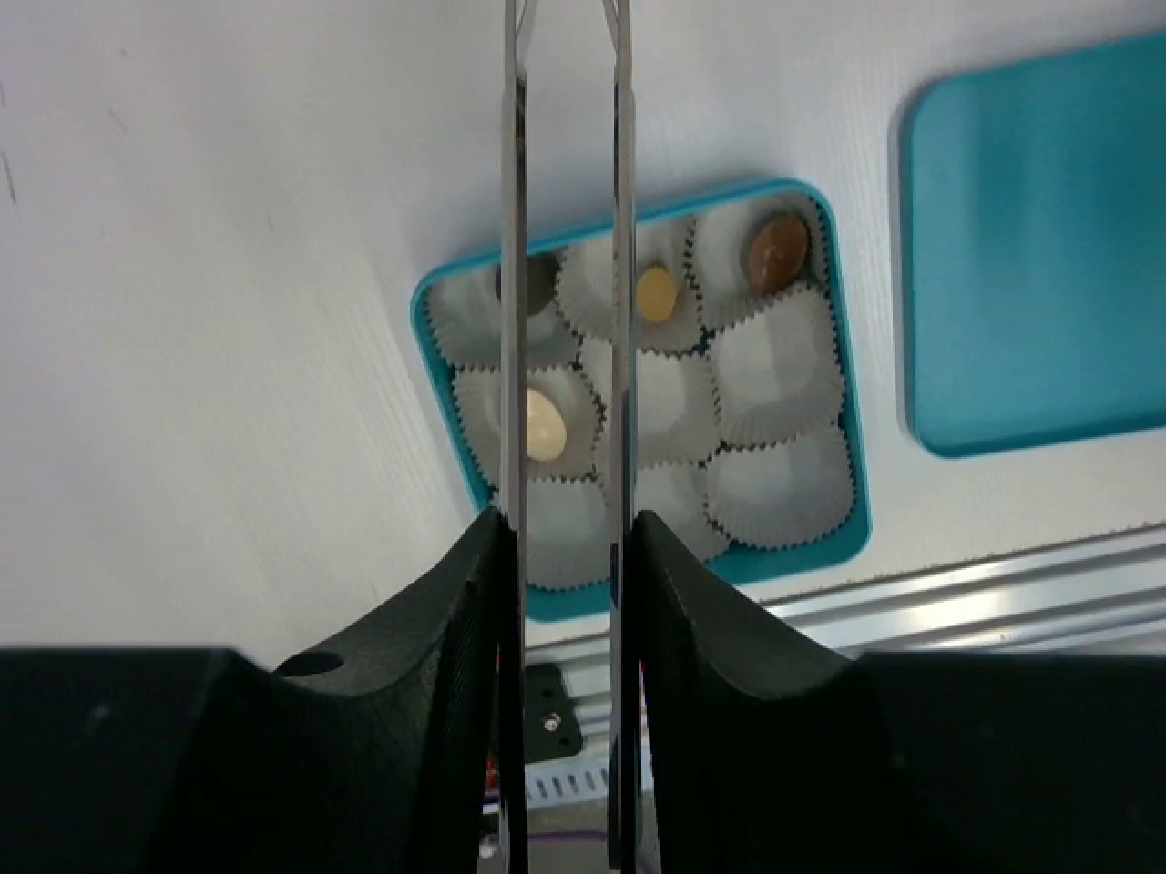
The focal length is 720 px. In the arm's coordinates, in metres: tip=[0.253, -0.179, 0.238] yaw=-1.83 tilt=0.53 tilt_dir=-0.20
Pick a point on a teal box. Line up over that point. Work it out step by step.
Teal box: pixel (742, 565)
Spot straight below the gripper: (587, 335)
Offset right in the picture ≈ 0.081 m
Offset up in the picture ≈ -0.120 m
Picture right, in the arm's axes = (cos(yaw), sin(yaw)) = (cos(-1.83), sin(-1.83)) = (-0.256, -0.967)
Picture up, in the arm's axes = (-sin(yaw), cos(yaw)) = (0.967, -0.256)
Move = offset right × picture right + offset up × picture up = 0.081 × (-0.256, -0.967) + (-0.120) × (0.967, -0.256) = (-0.137, -0.048) m
Goal = tip + move = (0.253, -0.179) + (-0.137, -0.048) = (0.116, -0.227) m
Length of the move = √((-0.137)² + (-0.048)²) = 0.145 m
Already lined up (within 0.02 m)? 0.145 ≥ 0.02, so no
